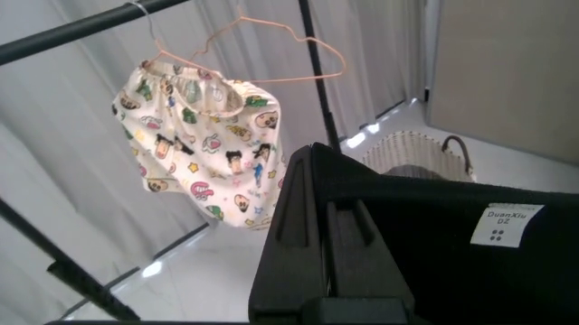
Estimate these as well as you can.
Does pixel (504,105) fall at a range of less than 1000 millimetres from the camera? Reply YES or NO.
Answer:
NO.
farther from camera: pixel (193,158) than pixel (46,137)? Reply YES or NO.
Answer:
NO.
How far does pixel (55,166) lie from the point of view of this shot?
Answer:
~1168 millimetres.
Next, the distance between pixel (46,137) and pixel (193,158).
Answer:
~817 millimetres.
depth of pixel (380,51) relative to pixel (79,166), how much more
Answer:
~581 millimetres.
